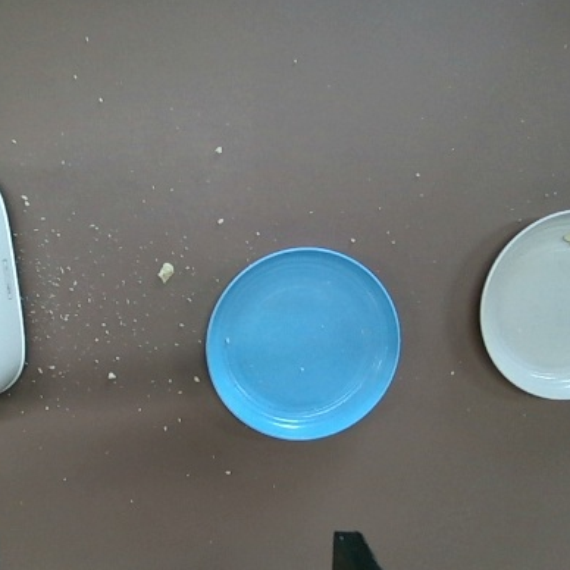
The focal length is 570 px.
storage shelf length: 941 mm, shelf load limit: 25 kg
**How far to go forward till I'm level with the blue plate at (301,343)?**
0.432 meters

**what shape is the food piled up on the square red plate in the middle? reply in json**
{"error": "the plate in the middle is round and blue, not square and red, and there's no pile of food on it"}

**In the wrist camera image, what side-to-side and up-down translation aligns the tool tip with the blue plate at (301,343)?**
0.112 meters right / 0.010 meters up

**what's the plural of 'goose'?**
geese

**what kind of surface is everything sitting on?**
a plain brownish-grey surface

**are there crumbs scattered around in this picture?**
yes, lots of them

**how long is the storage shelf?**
the storage shelf is 941 mm long.

